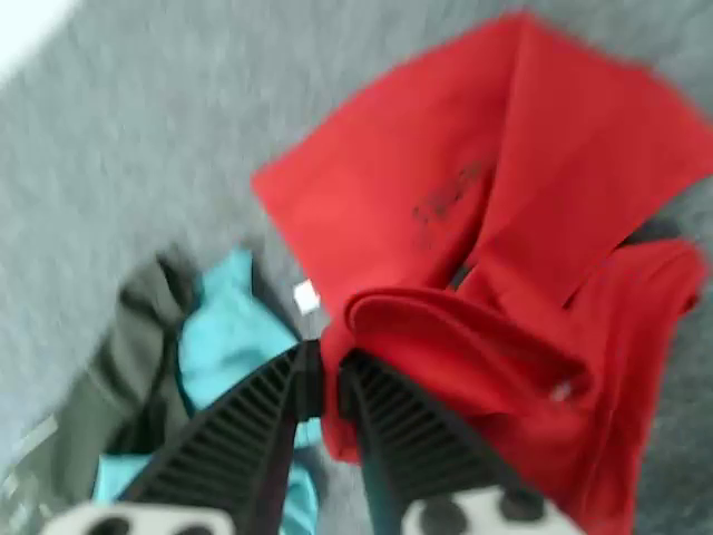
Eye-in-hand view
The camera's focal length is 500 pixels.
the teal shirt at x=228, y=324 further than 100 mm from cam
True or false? True
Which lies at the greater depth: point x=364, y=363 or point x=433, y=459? Of the pair point x=364, y=363 and point x=433, y=459, the one farther out is point x=364, y=363.
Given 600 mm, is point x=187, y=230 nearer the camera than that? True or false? True
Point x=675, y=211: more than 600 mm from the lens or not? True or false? False
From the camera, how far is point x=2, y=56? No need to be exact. Point x=2, y=56 has a depth from the camera of 399 mm.
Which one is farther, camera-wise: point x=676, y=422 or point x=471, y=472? Between point x=676, y=422 and point x=471, y=472, the more distant from the lens is point x=676, y=422.
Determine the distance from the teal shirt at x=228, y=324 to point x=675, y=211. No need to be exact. Measured point to point, the teal shirt at x=228, y=324 and point x=675, y=211 are 241 mm apart.
